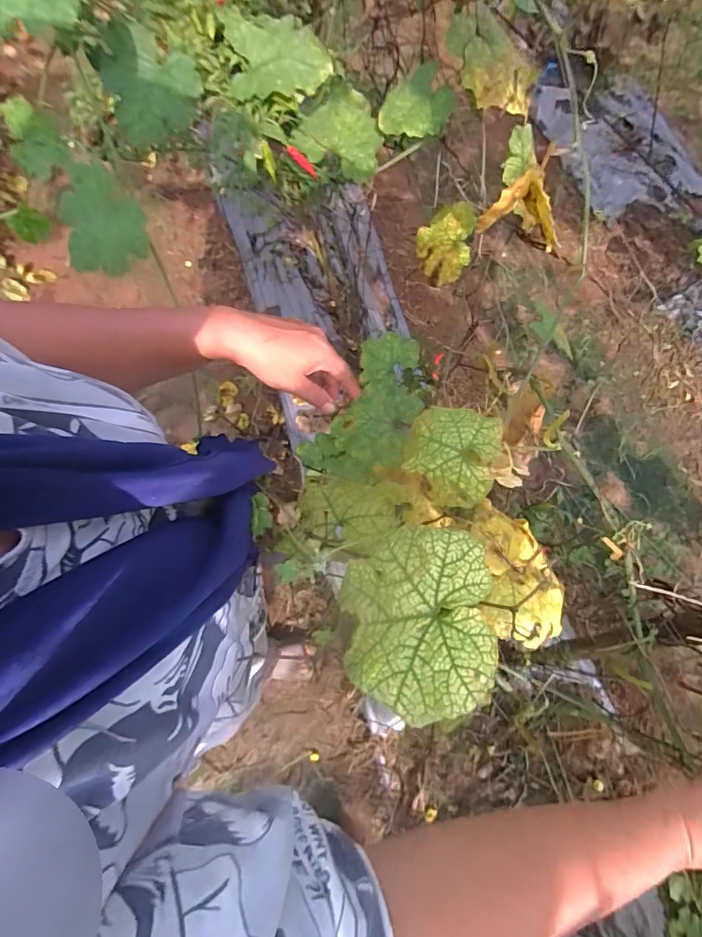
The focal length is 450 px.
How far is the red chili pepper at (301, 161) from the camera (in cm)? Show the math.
Opposite edges: (285, 146), (318, 177)
Physical size ≈ 4.8 cm
Apparent size = √((318 − 285)² + (177 − 146)²) = 45 px
Depth = focal length × physical size ÷ apparent size = 450 × 4.8 ÷ 45 = 48.0 cm
